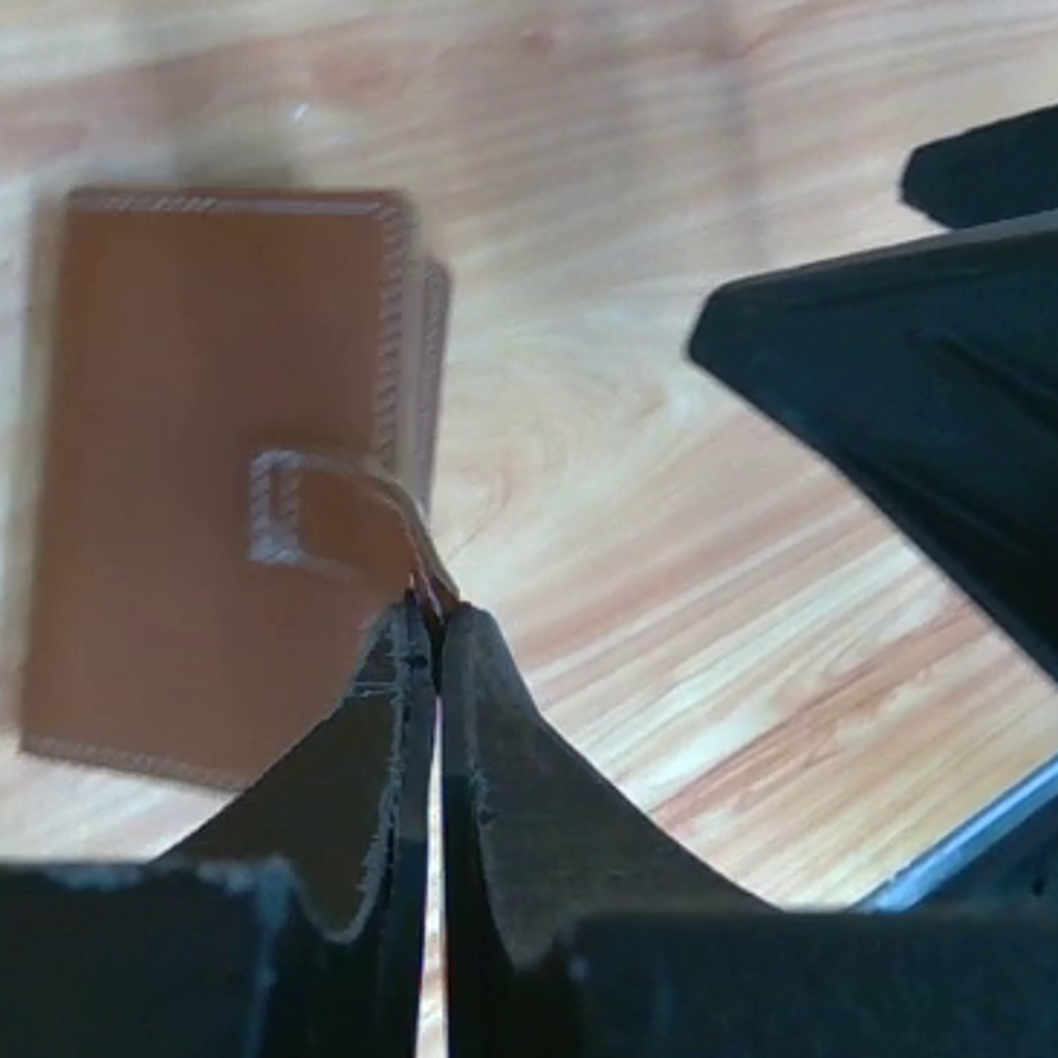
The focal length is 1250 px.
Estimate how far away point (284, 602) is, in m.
0.22
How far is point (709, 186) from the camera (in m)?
0.32
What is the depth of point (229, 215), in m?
0.22
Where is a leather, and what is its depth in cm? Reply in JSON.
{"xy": [250, 307], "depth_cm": 22.1}
